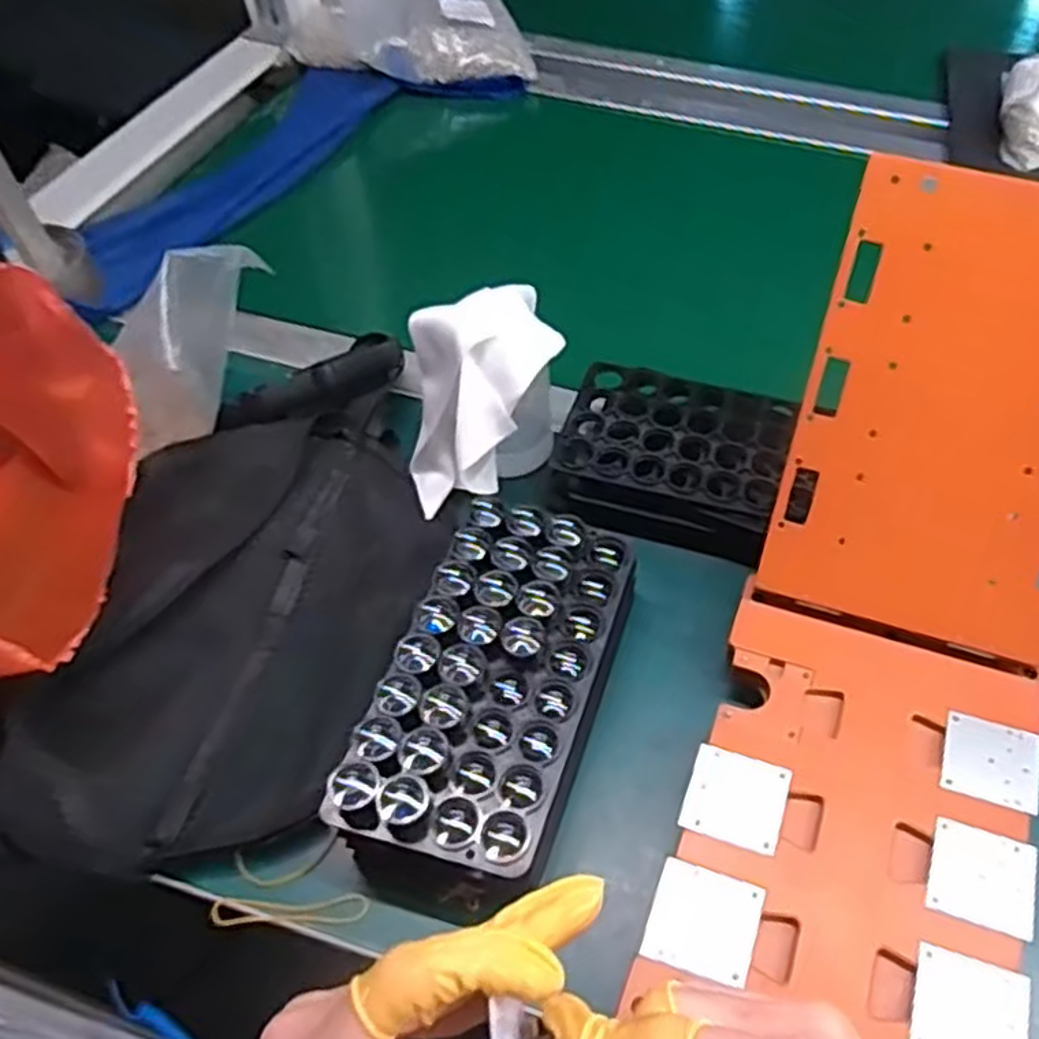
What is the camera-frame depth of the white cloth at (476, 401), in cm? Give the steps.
Edge pixels: (489, 286), (489, 495)
Real span across the line of sight ≈ 13.0 cm
Apparent span = 495 - 286 = 209 px
Focal length ≈ 860 px
Distance from the camera = focal length * real span / apparent span = 860 * 13.0 / 209 = 53.5 cm
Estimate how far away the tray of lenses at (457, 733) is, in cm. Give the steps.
Edge pixels: (548, 511), (406, 905)
Real span across the line of sight ≈ 22.1 cm
Apparent span = sqrt((548 - 406)^2 + (905 - 511)^2) = 419 px
Distance from the camera = focal length * real span / apparent span = 860 * 22.1 / 419 = 45.4 cm
